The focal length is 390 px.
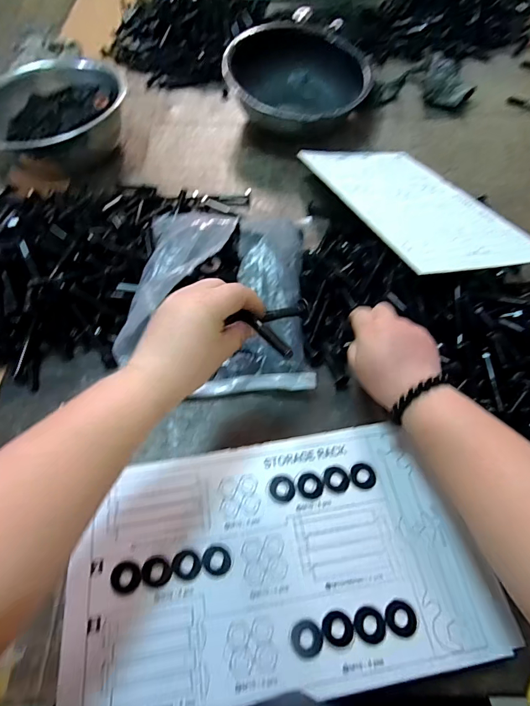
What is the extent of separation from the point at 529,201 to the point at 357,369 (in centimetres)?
46.8

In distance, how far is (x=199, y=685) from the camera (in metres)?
0.282

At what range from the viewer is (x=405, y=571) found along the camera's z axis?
1.040 feet

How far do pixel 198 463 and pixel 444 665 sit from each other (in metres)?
0.246

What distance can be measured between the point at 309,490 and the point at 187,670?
0.161 meters

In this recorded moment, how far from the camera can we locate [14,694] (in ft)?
1.024

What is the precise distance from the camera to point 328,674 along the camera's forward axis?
283 millimetres

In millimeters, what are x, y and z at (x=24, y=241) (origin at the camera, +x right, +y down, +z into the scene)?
(-280, -129, 448)

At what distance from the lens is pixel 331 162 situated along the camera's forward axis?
0.581m

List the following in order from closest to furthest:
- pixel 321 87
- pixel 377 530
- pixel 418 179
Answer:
pixel 377 530 → pixel 418 179 → pixel 321 87

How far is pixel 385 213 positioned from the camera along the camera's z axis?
18.60 inches

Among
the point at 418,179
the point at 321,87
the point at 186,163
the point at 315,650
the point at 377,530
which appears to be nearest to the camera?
the point at 315,650

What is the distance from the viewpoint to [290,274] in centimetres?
45.8

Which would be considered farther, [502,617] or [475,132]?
[475,132]

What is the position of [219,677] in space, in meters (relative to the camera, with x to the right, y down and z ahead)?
(-0.034, 0.239, 0.284)

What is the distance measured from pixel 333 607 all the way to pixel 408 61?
96.1 cm

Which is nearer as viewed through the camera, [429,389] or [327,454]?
[429,389]

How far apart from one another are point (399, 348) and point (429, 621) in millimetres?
216

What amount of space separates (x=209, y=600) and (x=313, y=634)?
8.4 cm

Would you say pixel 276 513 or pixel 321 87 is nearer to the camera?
pixel 276 513

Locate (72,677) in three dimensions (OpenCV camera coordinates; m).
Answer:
(-0.142, 0.240, 0.285)

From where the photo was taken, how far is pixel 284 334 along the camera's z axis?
1.422 ft

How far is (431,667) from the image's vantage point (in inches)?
11.25
